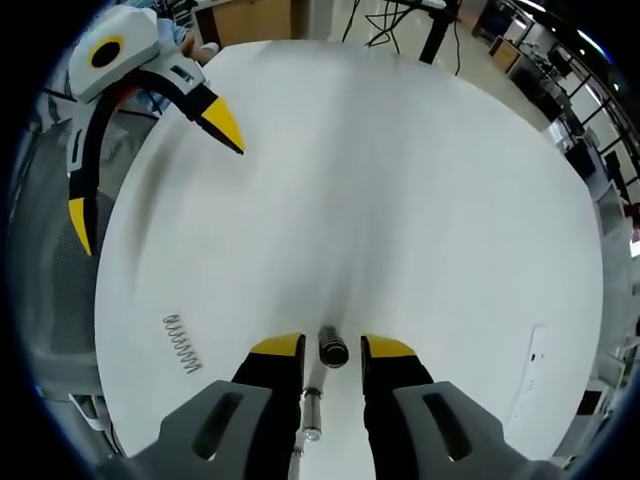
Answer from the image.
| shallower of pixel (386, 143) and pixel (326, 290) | pixel (326, 290) |
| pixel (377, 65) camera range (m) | 0.240 |
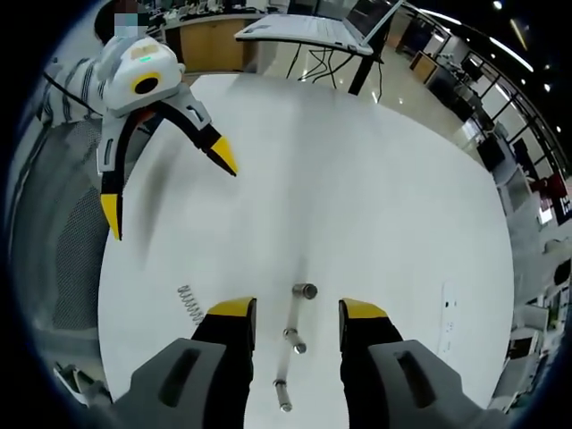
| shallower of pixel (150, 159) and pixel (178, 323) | pixel (178, 323) |
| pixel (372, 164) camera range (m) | 0.308 |
